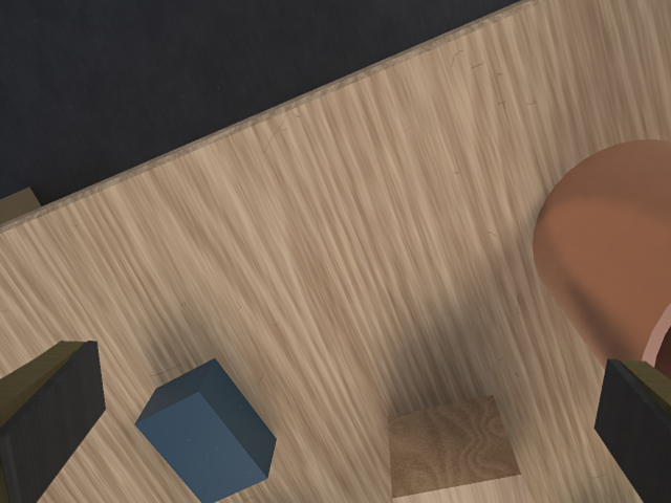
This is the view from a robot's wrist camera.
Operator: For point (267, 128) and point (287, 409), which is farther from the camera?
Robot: Point (287, 409).
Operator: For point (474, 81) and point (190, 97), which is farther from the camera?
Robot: Point (190, 97).
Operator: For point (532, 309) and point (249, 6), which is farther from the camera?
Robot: Point (249, 6).
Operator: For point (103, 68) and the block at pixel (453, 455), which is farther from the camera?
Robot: Point (103, 68).
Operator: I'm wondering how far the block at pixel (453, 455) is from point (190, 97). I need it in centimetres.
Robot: 81.7 cm.
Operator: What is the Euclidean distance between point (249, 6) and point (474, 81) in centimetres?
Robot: 75.3 cm.
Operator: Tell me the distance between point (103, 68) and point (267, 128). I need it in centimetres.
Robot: 81.7 cm.
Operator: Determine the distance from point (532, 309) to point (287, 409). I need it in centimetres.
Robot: 11.0 cm.
